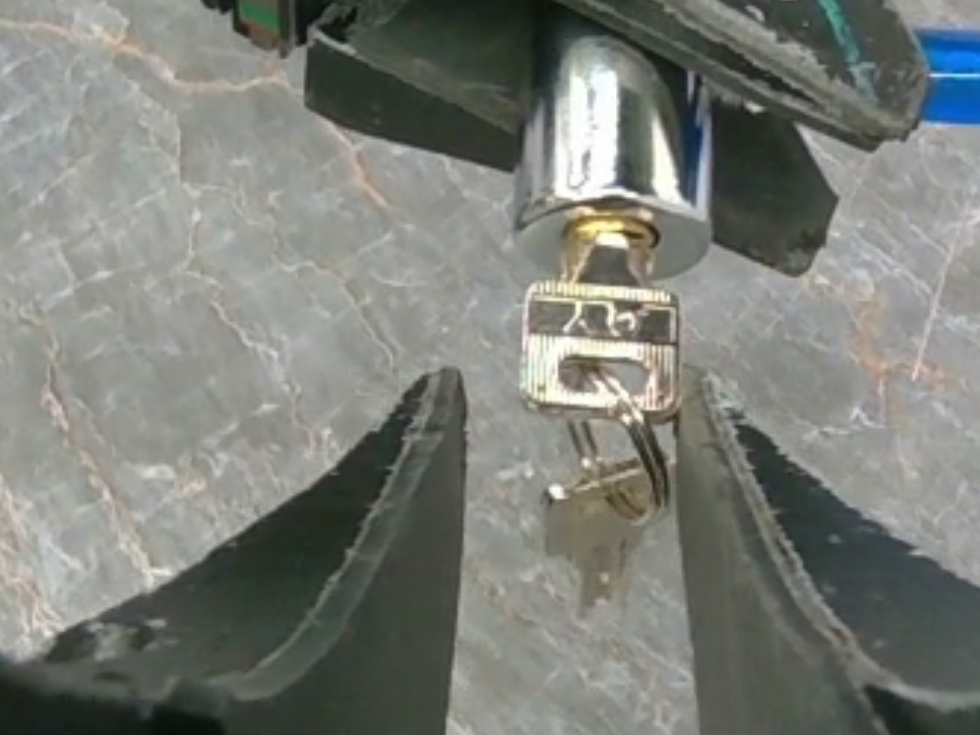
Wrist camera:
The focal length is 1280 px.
1. Could you tell me whether the silver key would fit into a gap 4 centimetres wide? Write 1 for yes and 0 for no.
1
2. What distance is the silver key from the camera at? Say it as you would aloud.
Fourteen centimetres
